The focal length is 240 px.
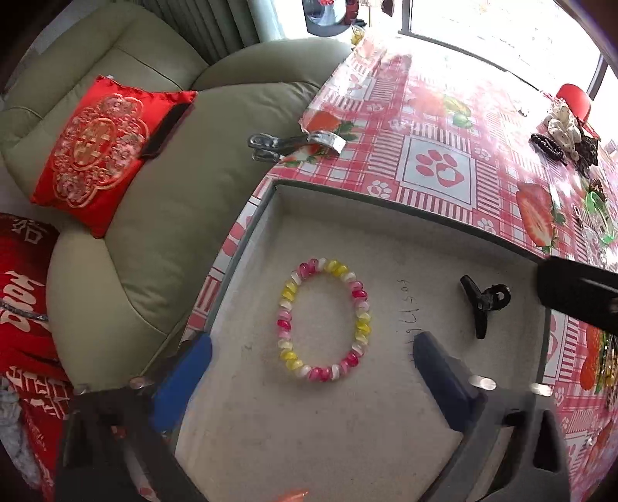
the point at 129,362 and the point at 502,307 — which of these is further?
the point at 129,362

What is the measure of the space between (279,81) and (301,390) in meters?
0.54

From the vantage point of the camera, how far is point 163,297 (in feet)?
1.03

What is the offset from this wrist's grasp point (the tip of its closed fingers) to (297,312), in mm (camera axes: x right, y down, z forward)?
(-8, -3, 18)

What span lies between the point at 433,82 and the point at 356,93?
0.438 feet

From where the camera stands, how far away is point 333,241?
162 mm

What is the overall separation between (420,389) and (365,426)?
42 millimetres

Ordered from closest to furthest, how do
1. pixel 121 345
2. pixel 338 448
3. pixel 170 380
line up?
pixel 170 380
pixel 338 448
pixel 121 345

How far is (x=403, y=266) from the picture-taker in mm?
149

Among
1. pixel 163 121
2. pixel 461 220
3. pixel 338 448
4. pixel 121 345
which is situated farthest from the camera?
pixel 163 121

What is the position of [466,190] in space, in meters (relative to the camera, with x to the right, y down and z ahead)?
(0.136, -0.063, 0.169)

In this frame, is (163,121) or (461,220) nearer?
(461,220)

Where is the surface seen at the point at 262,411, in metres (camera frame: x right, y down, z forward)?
(-0.031, 0.095, 0.130)

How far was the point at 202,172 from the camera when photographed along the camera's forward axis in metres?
0.34

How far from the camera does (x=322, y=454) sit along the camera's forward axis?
4.55 inches

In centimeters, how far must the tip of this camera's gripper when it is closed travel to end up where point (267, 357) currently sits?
3.9

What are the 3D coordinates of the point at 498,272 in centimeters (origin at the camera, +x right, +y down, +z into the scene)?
(13.8, 0.7, 13.5)

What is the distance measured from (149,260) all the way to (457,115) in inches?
18.74

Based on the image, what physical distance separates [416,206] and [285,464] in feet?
0.69

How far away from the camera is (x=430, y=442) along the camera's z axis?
10.7cm

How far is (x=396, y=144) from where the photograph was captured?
0.19 m

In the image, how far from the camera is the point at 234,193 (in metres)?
0.35

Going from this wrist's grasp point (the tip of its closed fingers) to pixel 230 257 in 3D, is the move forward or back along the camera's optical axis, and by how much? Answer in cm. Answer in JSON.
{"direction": "forward", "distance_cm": 4.2}

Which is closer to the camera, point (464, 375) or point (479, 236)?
point (464, 375)

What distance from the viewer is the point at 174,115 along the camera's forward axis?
401 millimetres

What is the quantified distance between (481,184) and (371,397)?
19.9cm

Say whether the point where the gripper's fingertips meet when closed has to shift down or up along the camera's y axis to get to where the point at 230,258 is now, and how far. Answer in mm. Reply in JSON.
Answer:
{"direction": "up", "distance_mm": 38}
